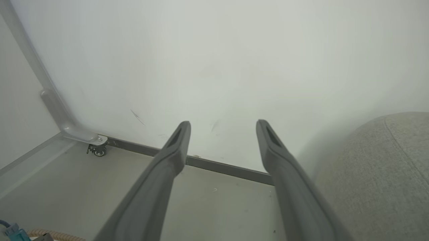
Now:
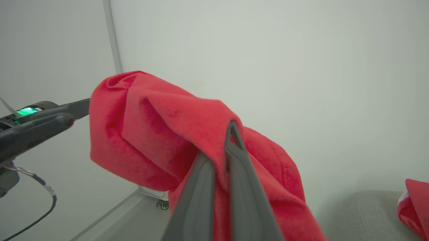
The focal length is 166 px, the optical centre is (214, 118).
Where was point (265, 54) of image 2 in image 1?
out of view
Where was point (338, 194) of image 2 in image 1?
[343, 113]
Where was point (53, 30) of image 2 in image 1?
out of view
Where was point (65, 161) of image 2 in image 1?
out of view
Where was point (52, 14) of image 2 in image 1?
out of view
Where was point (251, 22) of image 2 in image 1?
out of view
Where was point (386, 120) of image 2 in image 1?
out of view
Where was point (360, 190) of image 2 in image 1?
[381, 105]
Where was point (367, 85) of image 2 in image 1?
out of view
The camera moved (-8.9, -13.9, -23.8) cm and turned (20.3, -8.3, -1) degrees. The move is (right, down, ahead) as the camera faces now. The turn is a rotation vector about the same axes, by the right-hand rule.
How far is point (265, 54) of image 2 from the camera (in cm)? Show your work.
In image 1: out of view, so can't triangulate
Estimated depth ≈ 49.3 cm
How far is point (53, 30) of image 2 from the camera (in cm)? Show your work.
In image 1: out of view, so can't triangulate
Estimated depth ≈ 52.7 cm
